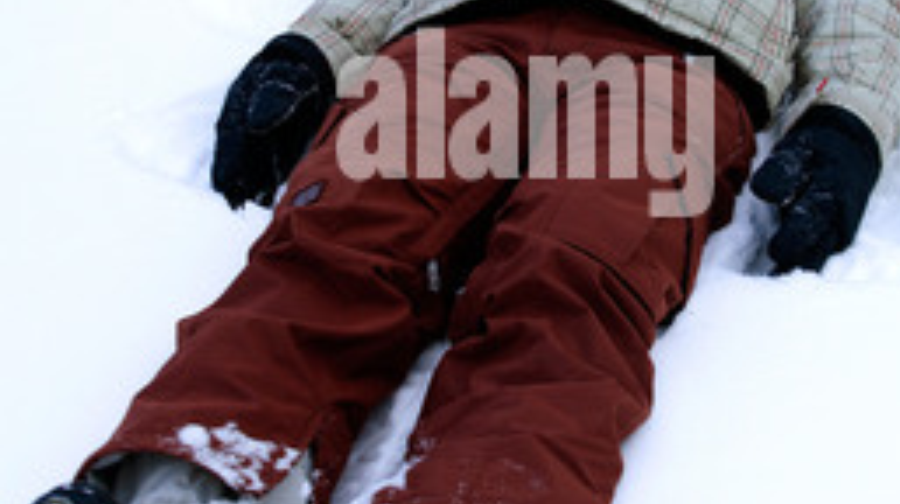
measured depth of the black glove @ <271, 117> (feet): 5
